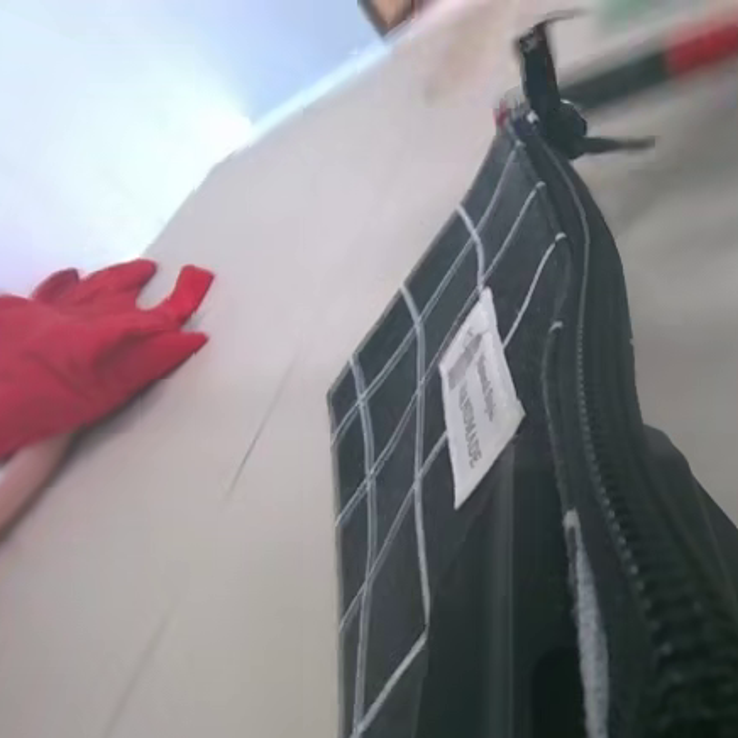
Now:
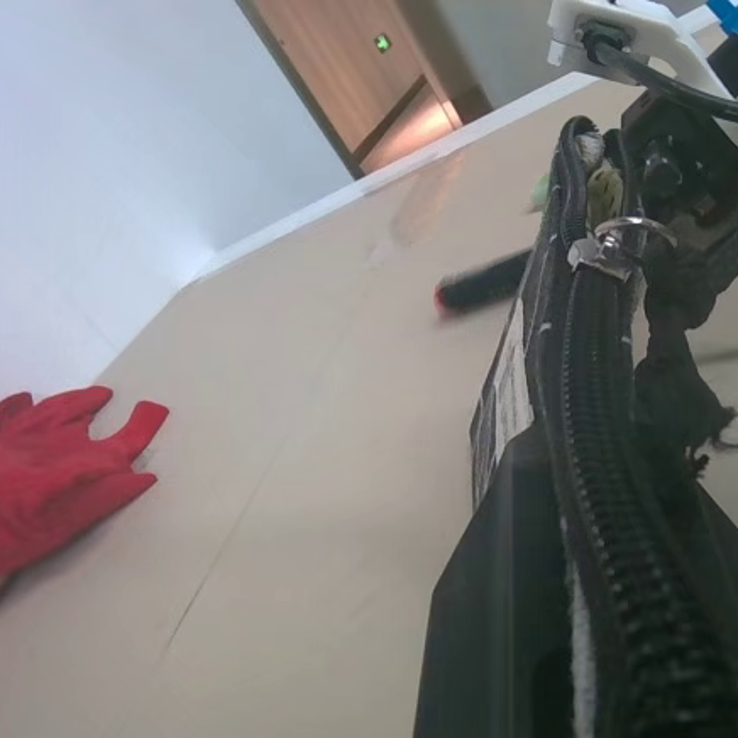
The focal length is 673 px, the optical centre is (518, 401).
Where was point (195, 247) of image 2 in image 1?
[229, 118]
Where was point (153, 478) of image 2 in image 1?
[203, 337]
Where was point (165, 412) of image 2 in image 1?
[210, 276]
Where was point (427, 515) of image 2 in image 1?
hidden
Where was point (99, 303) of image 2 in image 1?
[136, 177]
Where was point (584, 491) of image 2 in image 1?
on the gripper
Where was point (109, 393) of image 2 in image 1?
[154, 266]
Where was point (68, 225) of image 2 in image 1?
[97, 93]
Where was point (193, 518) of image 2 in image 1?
[247, 372]
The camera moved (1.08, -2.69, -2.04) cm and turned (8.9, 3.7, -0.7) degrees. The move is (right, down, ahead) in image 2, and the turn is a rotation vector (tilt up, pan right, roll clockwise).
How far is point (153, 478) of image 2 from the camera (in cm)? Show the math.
Same point in image 1: (203, 337)
Lens distortion: small
Corrected for the turn = (203, 337) rotated by (-8.9, -3.7, 0.7) degrees = (150, 437)
Shift in y = 437 - 478 = -41 px
Pixels from centre = 437 - 401 = 36 px
Depth = (focal length * move down - pixels from centre * move ahead) / shift = (673 * (-2.69) - 36 * (-2.04)) / (-41) = (-1810.37 - (-73.44)) / (-41) = -1736.93 / (-41) = 42.4 cm
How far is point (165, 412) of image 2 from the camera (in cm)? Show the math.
Same point in image 1: (210, 276)
Lens distortion: small
Corrected for the turn = (210, 276) rotated by (-8.9, -3.7, 0.7) degrees = (163, 376)
Shift in y = 376 - 412 = -36 px
Pixels from centre = 376 - 401 = -25 px
Depth = (focal length * move down - pixels from centre * move ahead) / shift = (673 * (-2.69) - (-25) * (-2.04)) / (-36) = (-1810.37 - 51) / (-36) = -1861.37 / (-36) = 51.7 cm
